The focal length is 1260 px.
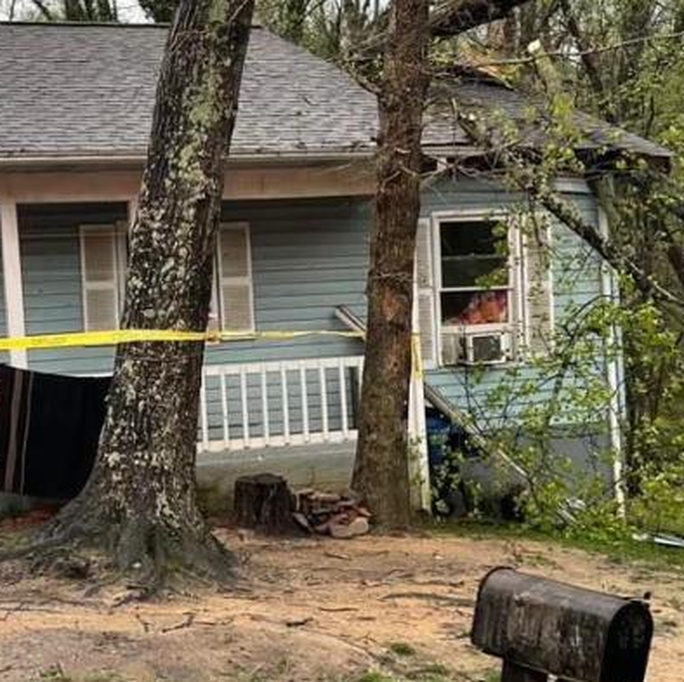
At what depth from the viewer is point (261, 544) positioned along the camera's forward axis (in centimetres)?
912

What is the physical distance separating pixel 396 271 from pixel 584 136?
247 centimetres

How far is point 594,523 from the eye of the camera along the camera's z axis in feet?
36.4

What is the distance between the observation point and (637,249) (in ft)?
49.8

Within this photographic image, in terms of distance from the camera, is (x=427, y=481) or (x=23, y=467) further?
(x=427, y=481)

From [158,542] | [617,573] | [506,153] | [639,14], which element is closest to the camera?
[158,542]

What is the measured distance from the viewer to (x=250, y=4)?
25.5ft

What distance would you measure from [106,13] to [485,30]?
9003mm

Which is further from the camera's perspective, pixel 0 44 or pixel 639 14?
pixel 639 14

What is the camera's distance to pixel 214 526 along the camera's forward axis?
10.0 metres

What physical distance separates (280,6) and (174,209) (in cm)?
982

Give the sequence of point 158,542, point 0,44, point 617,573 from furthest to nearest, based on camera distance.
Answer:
1. point 0,44
2. point 617,573
3. point 158,542

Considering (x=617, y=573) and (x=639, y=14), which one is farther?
(x=639, y=14)

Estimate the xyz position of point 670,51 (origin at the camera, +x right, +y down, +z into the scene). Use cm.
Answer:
(381, -341, 1539)

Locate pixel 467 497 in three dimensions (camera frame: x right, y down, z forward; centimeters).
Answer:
(120, 152, 1260)

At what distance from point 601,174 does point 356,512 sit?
4.94 m

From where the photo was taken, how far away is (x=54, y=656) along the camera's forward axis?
558 cm

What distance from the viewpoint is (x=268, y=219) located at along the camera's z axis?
13277 mm

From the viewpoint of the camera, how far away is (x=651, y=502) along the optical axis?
441 inches

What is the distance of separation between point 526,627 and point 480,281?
36.8ft

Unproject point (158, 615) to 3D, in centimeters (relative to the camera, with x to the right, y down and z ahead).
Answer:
(-95, 142, 647)

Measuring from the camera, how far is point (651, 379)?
599 inches

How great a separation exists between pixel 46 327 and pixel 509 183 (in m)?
4.71
